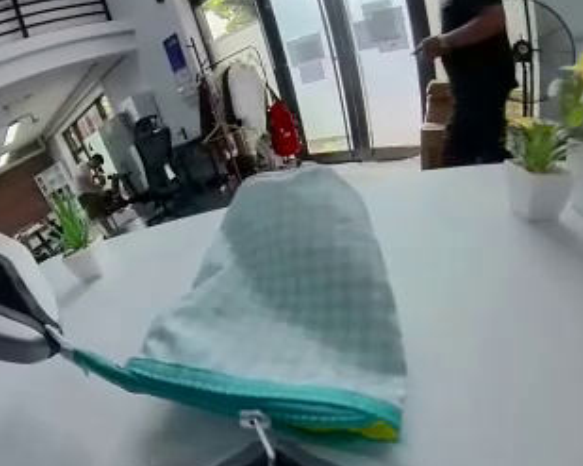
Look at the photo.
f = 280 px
[INFO] the spot at (242, 332) → the spot at (316, 404) length (cm): 6
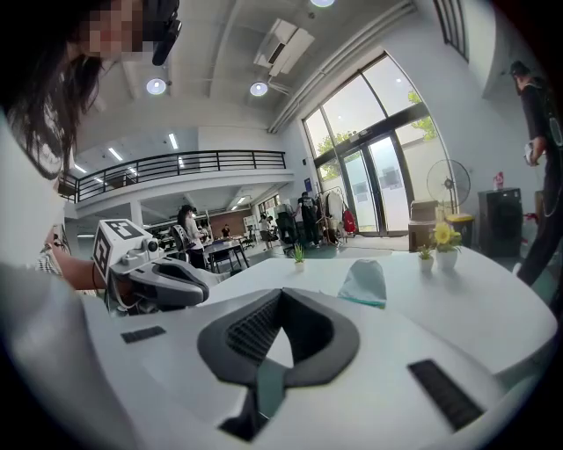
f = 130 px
[INFO] the spot at (394, 246) → the spot at (243, 153) length (cm): 505
